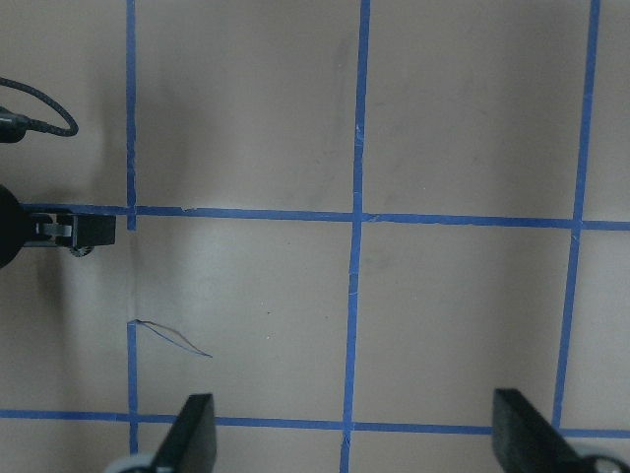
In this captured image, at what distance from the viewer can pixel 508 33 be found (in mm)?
475

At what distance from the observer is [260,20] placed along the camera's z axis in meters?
0.475

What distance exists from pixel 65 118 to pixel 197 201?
0.539 ft

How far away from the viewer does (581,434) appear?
52.7cm

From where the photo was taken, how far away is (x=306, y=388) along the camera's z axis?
0.523m

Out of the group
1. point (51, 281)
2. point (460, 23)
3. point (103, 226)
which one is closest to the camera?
point (103, 226)

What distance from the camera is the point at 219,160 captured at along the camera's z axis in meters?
0.492

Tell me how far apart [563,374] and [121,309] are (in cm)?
50.4

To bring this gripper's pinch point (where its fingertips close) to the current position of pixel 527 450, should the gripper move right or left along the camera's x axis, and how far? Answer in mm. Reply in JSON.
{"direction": "right", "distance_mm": 44}

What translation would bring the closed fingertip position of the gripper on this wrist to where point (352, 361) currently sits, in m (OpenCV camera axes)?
(0.029, 0.083, 0.358)

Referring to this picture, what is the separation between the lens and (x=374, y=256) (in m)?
0.504

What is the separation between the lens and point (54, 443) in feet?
1.748

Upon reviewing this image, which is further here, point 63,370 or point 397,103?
point 63,370

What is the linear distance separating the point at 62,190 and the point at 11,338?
0.181 meters

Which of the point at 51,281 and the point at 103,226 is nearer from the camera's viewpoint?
the point at 103,226

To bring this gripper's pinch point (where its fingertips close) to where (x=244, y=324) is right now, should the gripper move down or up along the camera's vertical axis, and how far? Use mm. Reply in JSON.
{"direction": "down", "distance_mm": 41}

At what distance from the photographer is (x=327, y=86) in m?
0.482

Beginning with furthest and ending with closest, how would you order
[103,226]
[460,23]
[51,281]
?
[51,281]
[460,23]
[103,226]

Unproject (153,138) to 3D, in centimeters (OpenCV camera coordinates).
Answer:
(-17.5, -10.5, 49.0)

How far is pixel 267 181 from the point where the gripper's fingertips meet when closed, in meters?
0.360

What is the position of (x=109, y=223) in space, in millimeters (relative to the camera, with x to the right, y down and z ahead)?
(-193, -12, 425)

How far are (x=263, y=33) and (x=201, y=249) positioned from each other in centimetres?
23.8

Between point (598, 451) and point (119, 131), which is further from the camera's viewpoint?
point (598, 451)

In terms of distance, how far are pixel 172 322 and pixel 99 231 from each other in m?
0.150

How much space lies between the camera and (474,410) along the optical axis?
0.524 meters

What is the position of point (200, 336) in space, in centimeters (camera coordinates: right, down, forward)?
(-13.2, 11.3, 51.6)

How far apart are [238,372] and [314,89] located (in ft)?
1.064
